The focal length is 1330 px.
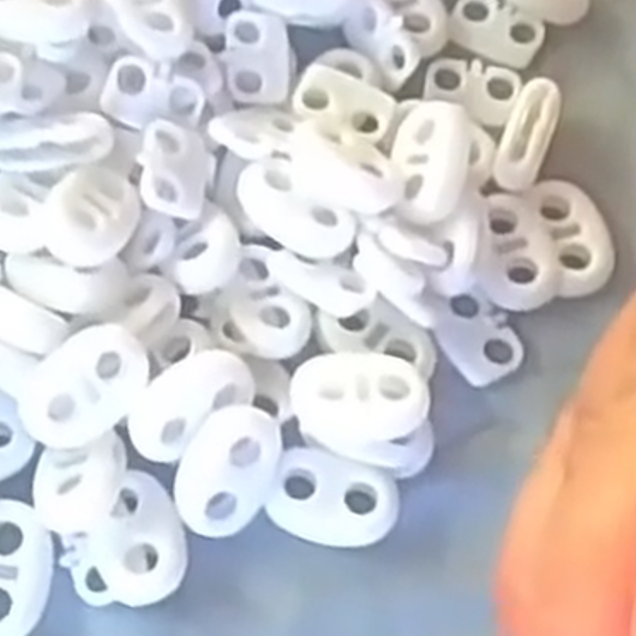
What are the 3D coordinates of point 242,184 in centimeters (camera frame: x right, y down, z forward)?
(-1.3, -2.4, 23.3)

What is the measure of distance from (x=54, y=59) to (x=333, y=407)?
0.08 m

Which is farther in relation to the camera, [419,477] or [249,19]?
[249,19]

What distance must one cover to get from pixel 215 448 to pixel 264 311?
0.090ft

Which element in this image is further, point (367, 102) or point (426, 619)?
point (367, 102)

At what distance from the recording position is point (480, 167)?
0.25 m

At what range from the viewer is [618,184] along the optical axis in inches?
10.01

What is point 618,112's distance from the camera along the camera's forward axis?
0.26 m

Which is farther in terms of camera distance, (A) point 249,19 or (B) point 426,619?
(A) point 249,19

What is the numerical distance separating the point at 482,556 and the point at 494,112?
8.5 cm

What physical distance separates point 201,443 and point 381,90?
0.08 meters

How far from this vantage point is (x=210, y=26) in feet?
0.81

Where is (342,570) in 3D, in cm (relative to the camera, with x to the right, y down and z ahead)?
(0.4, 4.0, 21.9)

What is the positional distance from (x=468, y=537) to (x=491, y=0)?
107 millimetres

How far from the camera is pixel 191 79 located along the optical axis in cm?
23.8

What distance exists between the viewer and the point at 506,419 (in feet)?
0.77

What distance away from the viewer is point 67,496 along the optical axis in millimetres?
209

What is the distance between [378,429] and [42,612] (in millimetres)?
61

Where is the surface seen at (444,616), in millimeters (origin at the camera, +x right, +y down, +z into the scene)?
(20, 47, 218)

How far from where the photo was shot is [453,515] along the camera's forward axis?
225mm

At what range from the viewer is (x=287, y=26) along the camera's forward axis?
252mm
